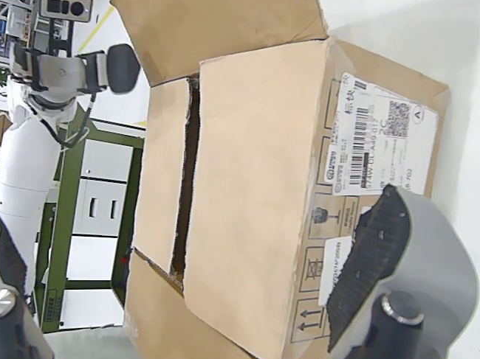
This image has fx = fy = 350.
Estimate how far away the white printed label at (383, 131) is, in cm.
25.7
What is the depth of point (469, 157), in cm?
28.2
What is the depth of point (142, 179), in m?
0.487
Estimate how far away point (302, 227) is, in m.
0.235
